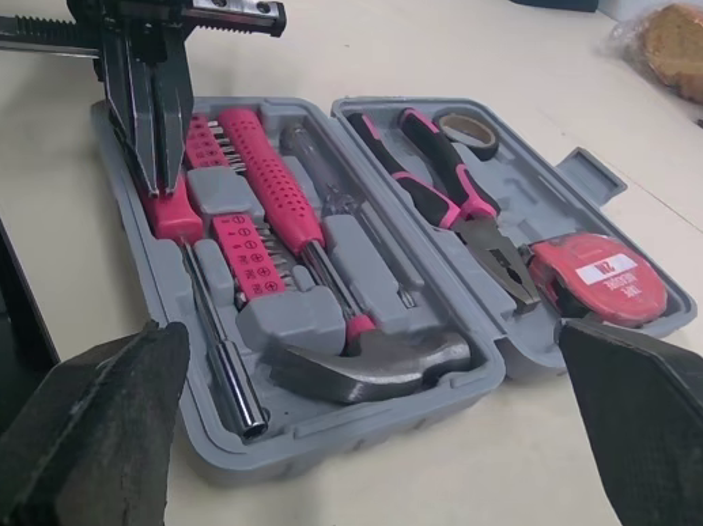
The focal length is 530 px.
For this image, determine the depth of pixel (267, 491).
About 0.164 m.
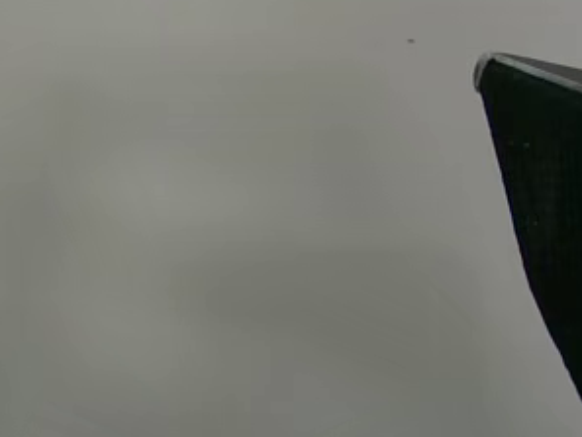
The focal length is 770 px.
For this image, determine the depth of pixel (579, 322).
About 0.083 m.
